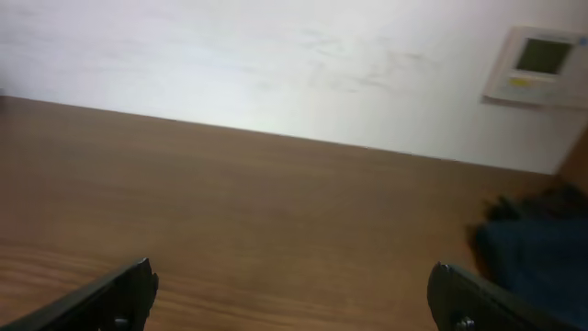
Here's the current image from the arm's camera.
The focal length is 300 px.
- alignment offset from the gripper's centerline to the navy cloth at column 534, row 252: right: 11.2 in and down: 6.6 in
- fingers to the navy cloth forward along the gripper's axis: 8.0 in
